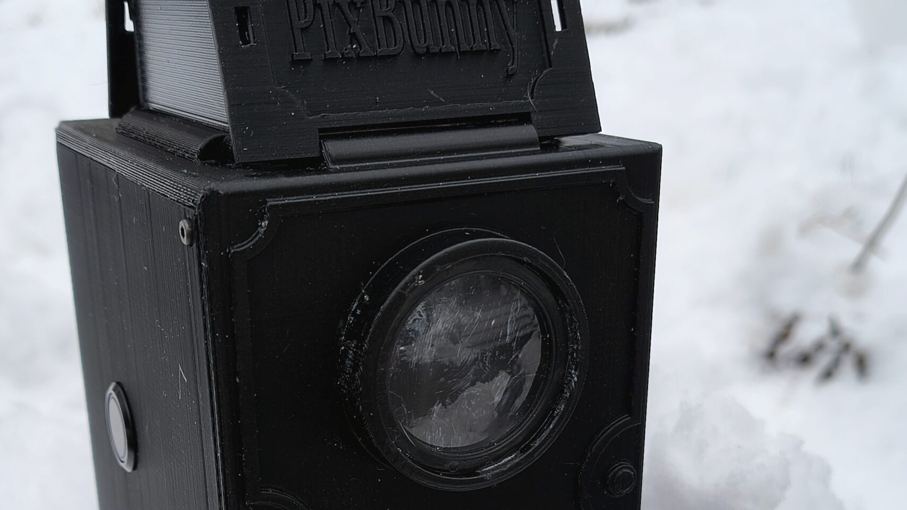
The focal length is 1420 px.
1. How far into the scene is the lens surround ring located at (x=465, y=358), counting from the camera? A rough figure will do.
I'd estimate 25 centimetres.
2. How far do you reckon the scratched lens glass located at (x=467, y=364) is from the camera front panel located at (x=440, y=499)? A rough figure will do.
Just about 3 centimetres.
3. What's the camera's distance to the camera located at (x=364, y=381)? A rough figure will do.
The depth is 23 centimetres.
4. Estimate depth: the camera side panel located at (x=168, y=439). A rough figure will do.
Looks like 26 centimetres.
